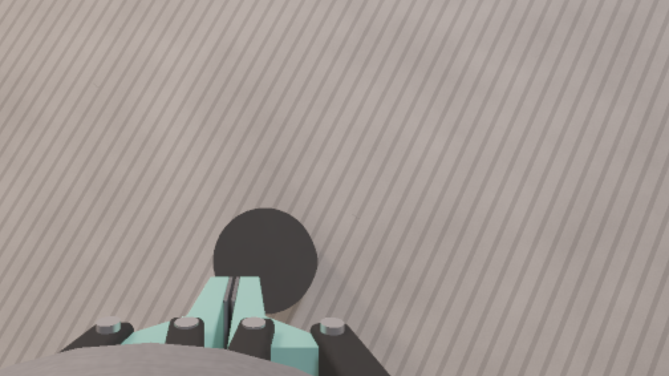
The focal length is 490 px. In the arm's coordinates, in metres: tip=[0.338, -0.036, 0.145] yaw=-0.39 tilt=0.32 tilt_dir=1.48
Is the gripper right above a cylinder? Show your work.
Cylinder: pixel (268, 255)
Spot straight below the gripper: (261, 297)
Error right in the image ≈ 0.002 m
Error up in the image ≈ 0.015 m
Image right, in the arm's axes = (cos(yaw), sin(yaw)) = (cos(-0.39), sin(-0.39)) = (0.925, -0.380)
Image up, in the arm's axes = (-sin(yaw), cos(yaw)) = (0.380, 0.925)
Move = error right × image right + error up × image up = 0.002 × (0.925, -0.380) + 0.015 × (0.380, 0.925) = (0.008, 0.013) m
New position = tip + move = (0.338, -0.036) + (0.008, 0.013) = (0.346, -0.023) m
Distance to move = √(0.008² + 0.013²) = 0.015 m
Lined up (within 0.02 m)? 0.015 < 0.02, so yes
